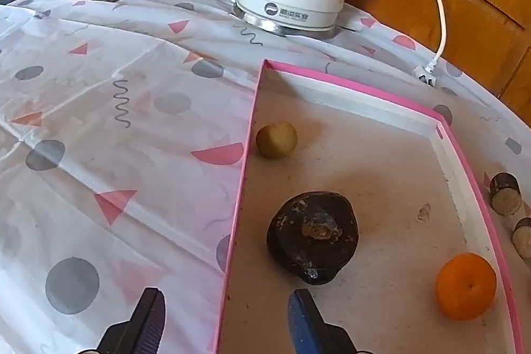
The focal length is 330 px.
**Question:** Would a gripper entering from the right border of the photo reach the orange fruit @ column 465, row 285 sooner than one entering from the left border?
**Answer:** Yes.

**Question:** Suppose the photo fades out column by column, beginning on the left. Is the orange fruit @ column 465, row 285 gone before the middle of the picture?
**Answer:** No.

